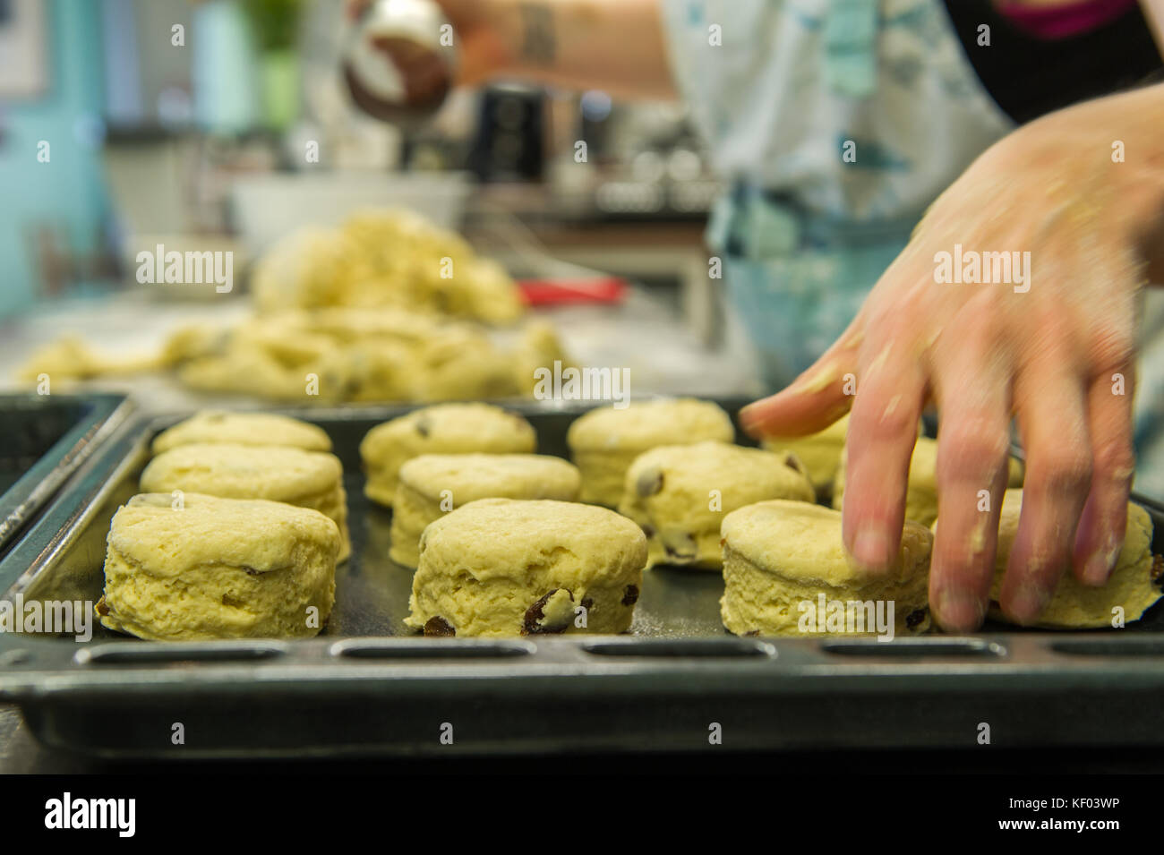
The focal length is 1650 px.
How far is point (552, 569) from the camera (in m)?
0.469
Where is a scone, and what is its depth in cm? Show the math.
Position in the image: (218, 570)
Edges: (106, 570), (334, 568)
Apparent size = sqrt((334 - 106)^2 + (570 - 568)^2) = 228 px
Actual size: about 6.4 cm
Depth = focal length * actual size / apparent size = 1650 * 6.4 / 228 = 46.3 cm
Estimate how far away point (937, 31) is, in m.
0.682
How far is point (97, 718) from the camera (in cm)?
39.1
